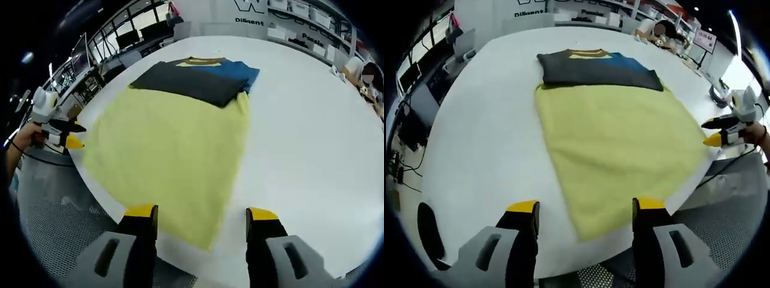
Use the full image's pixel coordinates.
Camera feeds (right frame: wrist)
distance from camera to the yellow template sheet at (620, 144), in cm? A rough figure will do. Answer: Approximately 17 centimeters.
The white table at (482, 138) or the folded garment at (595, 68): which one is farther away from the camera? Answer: I think the folded garment.
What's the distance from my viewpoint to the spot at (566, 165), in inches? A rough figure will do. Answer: Its depth is about 6 inches.
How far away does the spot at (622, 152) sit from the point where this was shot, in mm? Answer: Roughly 161 millimeters.
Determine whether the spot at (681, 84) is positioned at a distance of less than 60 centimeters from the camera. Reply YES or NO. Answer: YES.
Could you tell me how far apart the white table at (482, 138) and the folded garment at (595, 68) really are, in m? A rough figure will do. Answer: 0.27 meters
